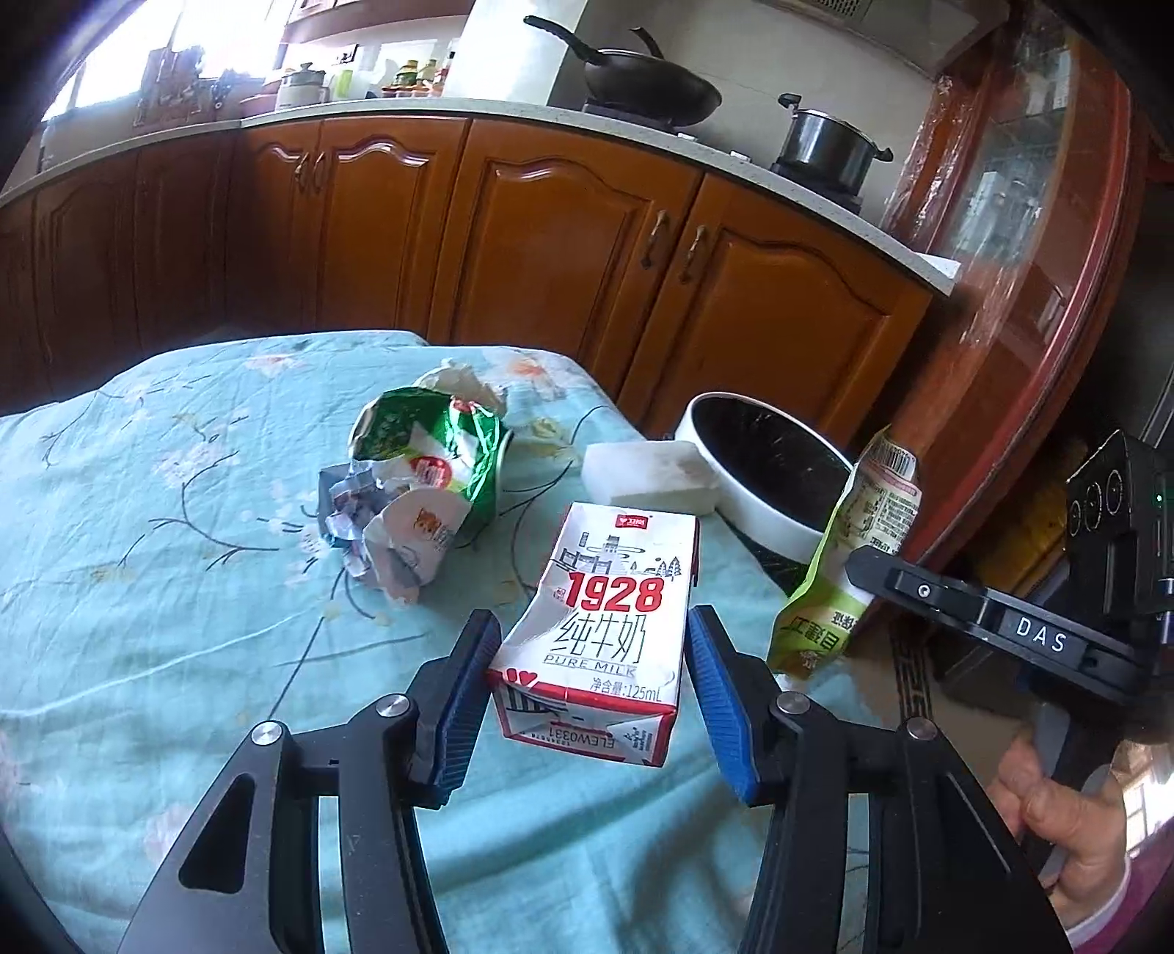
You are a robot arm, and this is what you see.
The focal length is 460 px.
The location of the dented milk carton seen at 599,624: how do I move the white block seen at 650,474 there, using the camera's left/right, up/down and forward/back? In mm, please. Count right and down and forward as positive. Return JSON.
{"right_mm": -37, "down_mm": 49, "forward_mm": -196}
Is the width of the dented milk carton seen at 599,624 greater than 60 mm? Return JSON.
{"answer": false}
